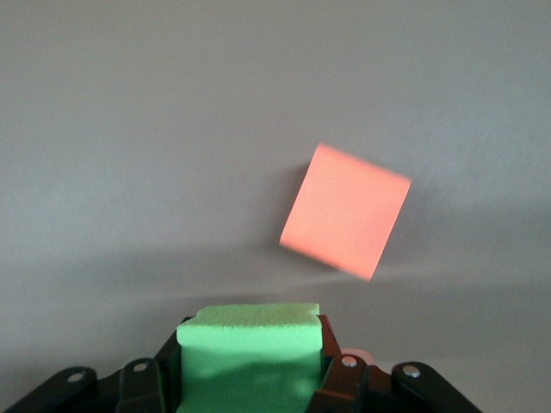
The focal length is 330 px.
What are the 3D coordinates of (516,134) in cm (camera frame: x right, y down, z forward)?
(17.8, -5.5, 24.6)

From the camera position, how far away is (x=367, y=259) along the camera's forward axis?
0.636 feet

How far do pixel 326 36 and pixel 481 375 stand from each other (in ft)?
0.933

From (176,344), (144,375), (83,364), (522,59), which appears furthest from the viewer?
(83,364)

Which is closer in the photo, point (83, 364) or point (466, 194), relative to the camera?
point (466, 194)

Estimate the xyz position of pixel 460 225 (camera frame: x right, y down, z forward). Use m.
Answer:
(0.137, 0.014, 0.249)

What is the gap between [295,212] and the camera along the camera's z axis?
7.79 inches

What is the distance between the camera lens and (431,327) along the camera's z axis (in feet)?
0.822

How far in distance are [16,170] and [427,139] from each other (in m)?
0.338

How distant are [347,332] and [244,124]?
0.181m

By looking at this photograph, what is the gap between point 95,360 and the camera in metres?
0.274

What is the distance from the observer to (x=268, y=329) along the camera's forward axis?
12.7 centimetres

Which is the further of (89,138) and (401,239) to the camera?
(89,138)

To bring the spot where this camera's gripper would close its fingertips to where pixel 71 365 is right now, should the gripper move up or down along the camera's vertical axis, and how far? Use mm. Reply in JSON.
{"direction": "down", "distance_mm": 72}

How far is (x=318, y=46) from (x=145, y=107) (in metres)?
0.148

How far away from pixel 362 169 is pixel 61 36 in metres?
0.276

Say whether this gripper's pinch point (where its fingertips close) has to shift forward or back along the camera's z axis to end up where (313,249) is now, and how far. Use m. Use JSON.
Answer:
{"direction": "forward", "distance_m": 0.033}

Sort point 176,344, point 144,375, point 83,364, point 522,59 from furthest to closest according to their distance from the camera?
1. point 83,364
2. point 522,59
3. point 176,344
4. point 144,375

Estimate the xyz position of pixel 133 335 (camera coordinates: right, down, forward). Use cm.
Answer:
(-11.8, 10.5, 27.1)

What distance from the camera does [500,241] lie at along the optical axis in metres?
0.247

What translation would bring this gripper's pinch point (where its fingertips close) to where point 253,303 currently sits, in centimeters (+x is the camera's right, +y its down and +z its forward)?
(-0.8, 1.5, 9.7)

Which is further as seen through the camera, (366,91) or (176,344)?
(366,91)

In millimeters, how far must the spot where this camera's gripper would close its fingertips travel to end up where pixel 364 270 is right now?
73

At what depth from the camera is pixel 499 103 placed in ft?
0.812

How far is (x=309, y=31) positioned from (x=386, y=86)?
75 millimetres

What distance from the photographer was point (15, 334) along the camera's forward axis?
0.280 meters

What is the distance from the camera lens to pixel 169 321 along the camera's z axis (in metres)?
0.268
